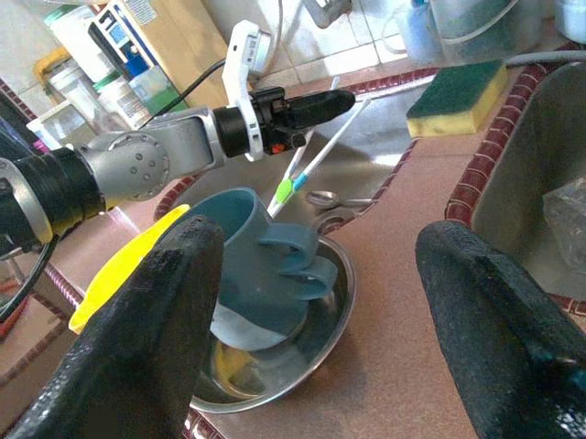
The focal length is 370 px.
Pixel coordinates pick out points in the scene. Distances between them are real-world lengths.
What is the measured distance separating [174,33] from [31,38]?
2.027 feet

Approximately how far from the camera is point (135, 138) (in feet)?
0.935

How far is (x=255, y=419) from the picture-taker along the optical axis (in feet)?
0.743

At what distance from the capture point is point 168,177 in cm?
31.3

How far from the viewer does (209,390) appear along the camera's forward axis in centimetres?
24.4

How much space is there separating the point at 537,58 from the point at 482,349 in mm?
421

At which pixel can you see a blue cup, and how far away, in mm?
(253, 266), 213 mm

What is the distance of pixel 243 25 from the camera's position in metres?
0.310

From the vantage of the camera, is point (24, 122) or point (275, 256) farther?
point (24, 122)

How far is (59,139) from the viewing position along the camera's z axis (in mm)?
882

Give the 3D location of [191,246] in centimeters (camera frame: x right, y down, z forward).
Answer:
(-2.2, 0.7, 8.0)

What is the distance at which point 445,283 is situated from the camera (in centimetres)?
8.3

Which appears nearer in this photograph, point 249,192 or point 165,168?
point 249,192

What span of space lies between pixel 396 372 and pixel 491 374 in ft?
0.499

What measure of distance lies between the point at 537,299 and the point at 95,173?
0.913 ft

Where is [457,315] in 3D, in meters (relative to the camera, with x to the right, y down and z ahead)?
(0.035, 0.021, 0.078)

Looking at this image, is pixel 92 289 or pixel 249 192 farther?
pixel 92 289

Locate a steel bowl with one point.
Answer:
(311, 352)

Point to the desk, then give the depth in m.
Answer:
(403, 347), 0.214 m

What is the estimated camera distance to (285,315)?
0.236 m
